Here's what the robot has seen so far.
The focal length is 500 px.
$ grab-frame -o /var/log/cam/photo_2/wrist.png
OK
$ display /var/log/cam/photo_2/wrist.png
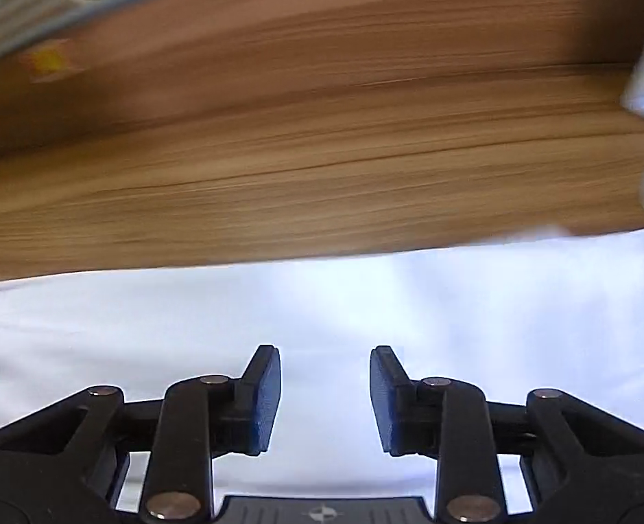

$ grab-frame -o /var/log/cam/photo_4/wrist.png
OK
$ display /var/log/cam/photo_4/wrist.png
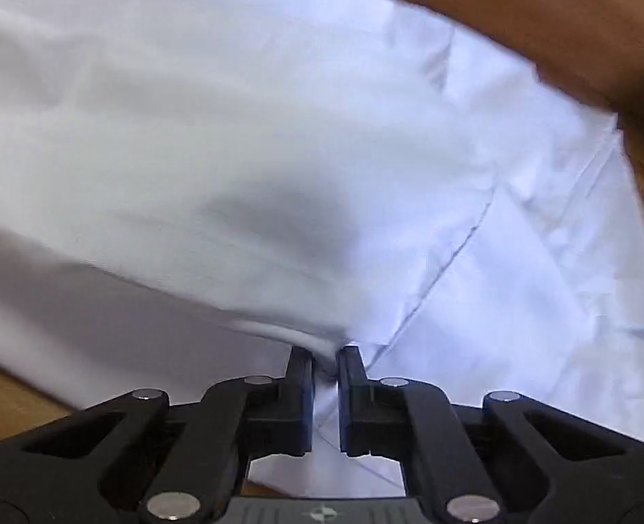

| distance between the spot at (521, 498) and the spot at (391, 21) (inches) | 11 |
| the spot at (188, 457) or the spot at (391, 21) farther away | spot at (391, 21) |
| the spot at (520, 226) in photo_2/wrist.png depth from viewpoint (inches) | 11 |
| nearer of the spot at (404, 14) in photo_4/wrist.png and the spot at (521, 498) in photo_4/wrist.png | spot at (521, 498) in photo_4/wrist.png |
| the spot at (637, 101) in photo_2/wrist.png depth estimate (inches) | 12 |
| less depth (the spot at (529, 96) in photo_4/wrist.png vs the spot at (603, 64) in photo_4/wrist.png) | spot at (529, 96) in photo_4/wrist.png |
